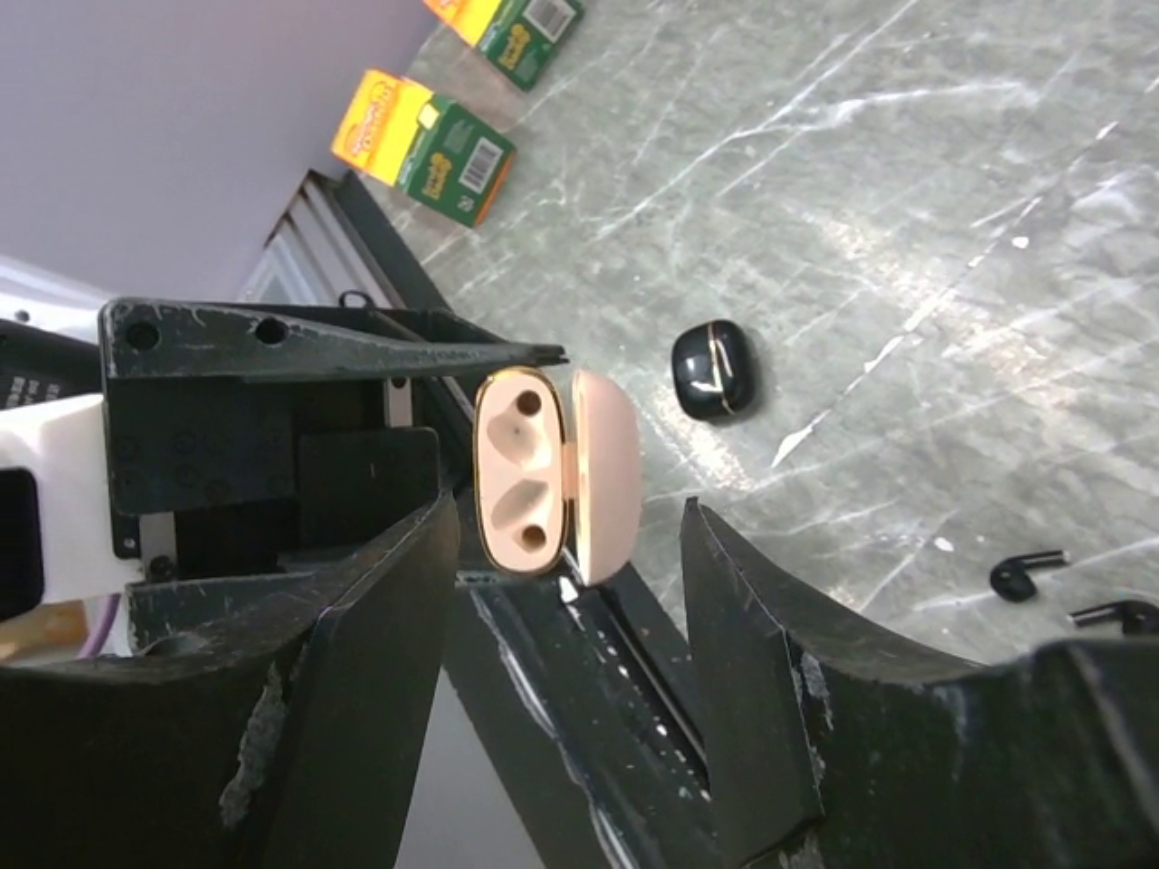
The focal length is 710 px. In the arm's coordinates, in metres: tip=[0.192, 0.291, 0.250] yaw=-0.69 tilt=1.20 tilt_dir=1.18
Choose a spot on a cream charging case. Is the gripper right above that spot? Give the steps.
Cream charging case: pixel (545, 478)
Where the gripper would land: (890, 562)
Gap right in the picture ~ -0.023 m
Gap up in the picture ~ 0.014 m
Picture right, in the arm's axes = (cos(yaw), sin(yaw)) = (cos(-0.69), sin(-0.69)) = (0.771, -0.637)
Picture up, in the arm's axes = (-sin(yaw), cos(yaw)) = (0.637, 0.771)
Move = gap right * picture right + gap up * picture up = -0.023 * (0.771, -0.637) + 0.014 * (0.637, 0.771) = (-0.009, 0.025) m
Goal = tip + move = (0.192, 0.291) + (-0.009, 0.025) = (0.183, 0.316) m
Distance to move = sqrt((-0.009)**2 + 0.025**2) = 0.027 m
Lined up (within 0.02 m)? 0.027 >= 0.02, so no
